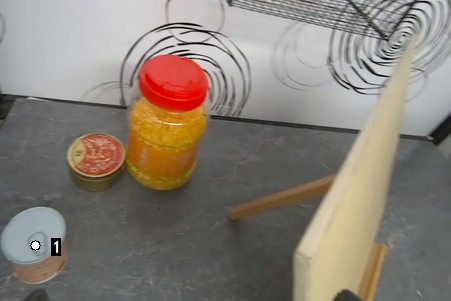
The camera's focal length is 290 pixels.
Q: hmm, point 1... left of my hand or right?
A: left
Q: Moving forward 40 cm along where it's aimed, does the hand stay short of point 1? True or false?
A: false
